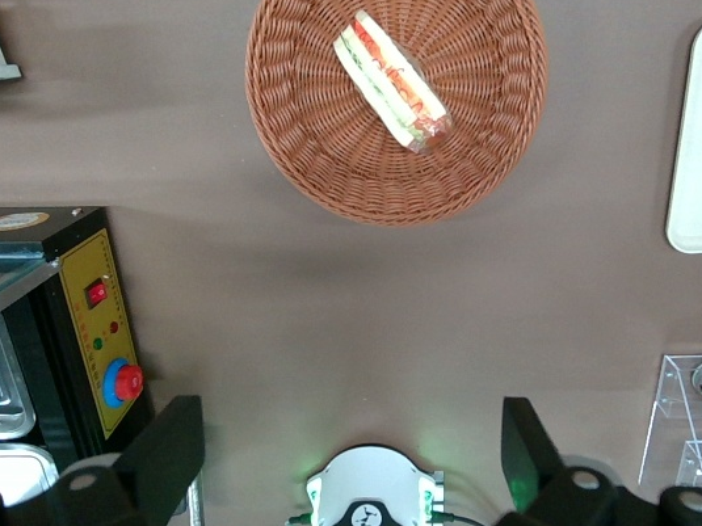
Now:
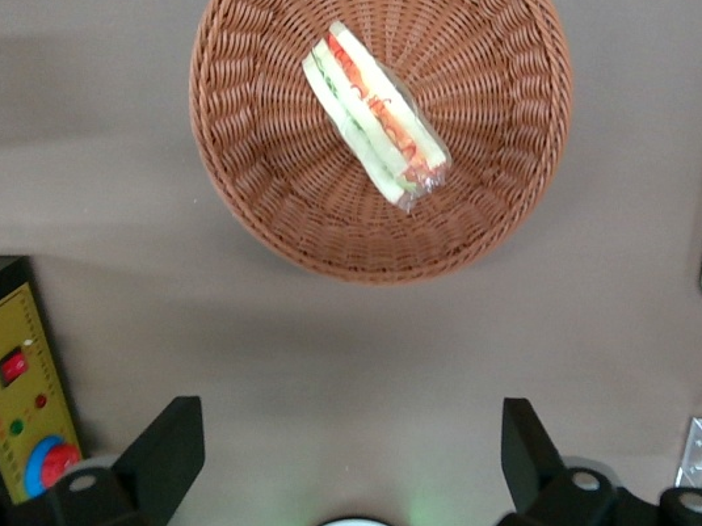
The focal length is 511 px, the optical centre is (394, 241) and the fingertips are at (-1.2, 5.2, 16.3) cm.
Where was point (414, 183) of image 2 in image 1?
[422, 130]
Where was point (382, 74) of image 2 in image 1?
[396, 49]
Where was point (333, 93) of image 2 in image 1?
[358, 66]
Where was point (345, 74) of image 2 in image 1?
[368, 50]
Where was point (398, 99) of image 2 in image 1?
[409, 68]
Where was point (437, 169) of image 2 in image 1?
[439, 120]
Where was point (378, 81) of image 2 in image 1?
[393, 55]
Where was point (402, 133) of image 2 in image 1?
[412, 93]
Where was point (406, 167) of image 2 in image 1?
[415, 118]
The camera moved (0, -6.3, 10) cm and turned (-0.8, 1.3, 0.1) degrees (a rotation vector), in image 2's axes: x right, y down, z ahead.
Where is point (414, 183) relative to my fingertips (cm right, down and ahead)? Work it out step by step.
Same point in image 1: (422, 130)
Lens distortion: small
Corrected for the turn = (422, 130) rotated by (0.8, -1.3, -0.1) degrees = (410, 123)
Shift in y = 123 - 183 = -60 px
Pixels from centre = 123 - 241 = -118 px
Depth = (focal length · move down - pixels from centre · move ahead) / shift = (511 · (-6.3) - (-118) · 10) / (-60) = (-3219.3 - (-1180)) / (-60) = -2039.3 / (-60) = 34.0 cm
Right of the camera = (x - centre x) · depth / focal length = (414 - 394) · 34.0 / 511 = 1.3 cm
Down from the camera = (y - centre y) · depth / focal length = (183 - 241) · 34.0 / 511 = -3.9 cm
Offset = (right, down, depth) - fingertips = (1.3, -3.9, 34.0) - (-1.2, 5.2, 16.3) = (2.5, -9.1, 17.7) cm
Would the fingertips close on that exact spot? no
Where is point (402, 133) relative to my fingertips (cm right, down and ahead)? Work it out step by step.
Same point in image 1: (412, 93)
Lens distortion: small
Corrected for the turn = (412, 93) rotated by (0.8, -1.3, -0.1) degrees = (400, 85)
Shift in y = 85 - 133 = -48 px
Pixels from centre = 85 - 241 = -156 px
Depth = (focal length · move down - pixels from centre · move ahead) / shift = (511 · (-6.3) - (-156) · 10) / (-48) = (-3219.3 - (-1560)) / (-48) = -1659.3 / (-48) = 34.6 cm
Right of the camera = (x - centre x) · depth / focal length = (402 - 394) · 34.6 / 511 = 0.5 cm
Down from the camera = (y - centre y) · depth / focal length = (133 - 241) · 34.6 / 511 = -7.3 cm
Offset = (right, down, depth) - fingertips = (0.5, -7.3, 34.6) - (-1.2, 5.2, 16.3) = (1.7, -12.5, 18.3) cm
Would the fingertips close on that exact spot? no
